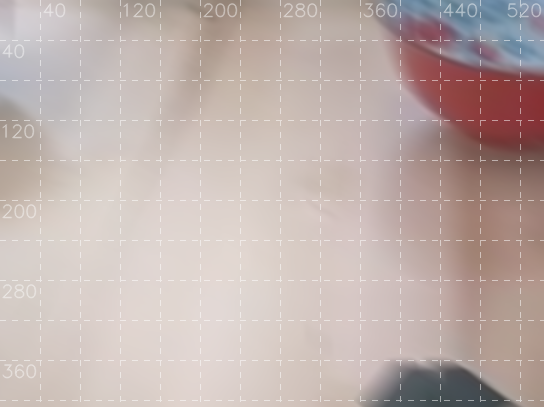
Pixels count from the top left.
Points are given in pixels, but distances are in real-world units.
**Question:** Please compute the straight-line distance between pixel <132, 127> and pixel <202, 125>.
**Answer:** 33 mm

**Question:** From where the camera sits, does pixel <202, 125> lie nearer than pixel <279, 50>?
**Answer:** yes

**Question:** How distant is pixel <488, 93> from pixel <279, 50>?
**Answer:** 165 mm

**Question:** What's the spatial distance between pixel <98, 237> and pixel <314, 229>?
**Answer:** 85 mm

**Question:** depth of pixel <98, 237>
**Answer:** 328 mm

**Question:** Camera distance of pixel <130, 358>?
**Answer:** 271 mm

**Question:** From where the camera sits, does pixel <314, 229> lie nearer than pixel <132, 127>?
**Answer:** yes

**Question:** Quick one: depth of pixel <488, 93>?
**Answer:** 322 mm

